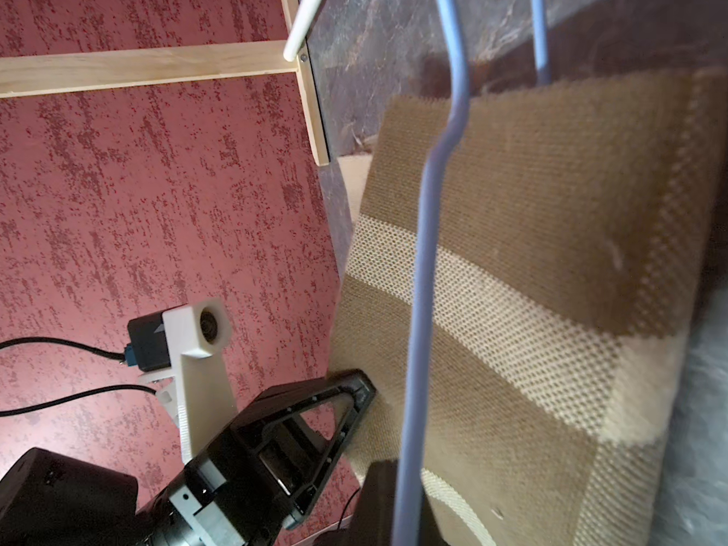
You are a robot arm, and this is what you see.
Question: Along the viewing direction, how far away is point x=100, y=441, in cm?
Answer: 57.0 centimetres.

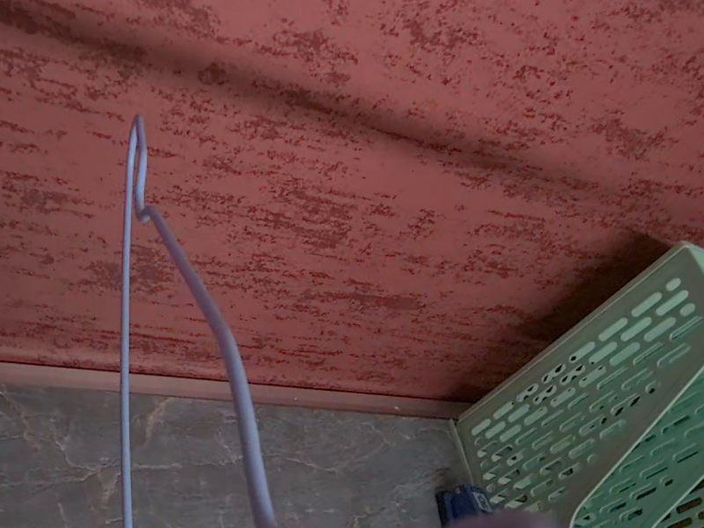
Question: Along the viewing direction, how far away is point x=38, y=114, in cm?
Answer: 32.5 centimetres.

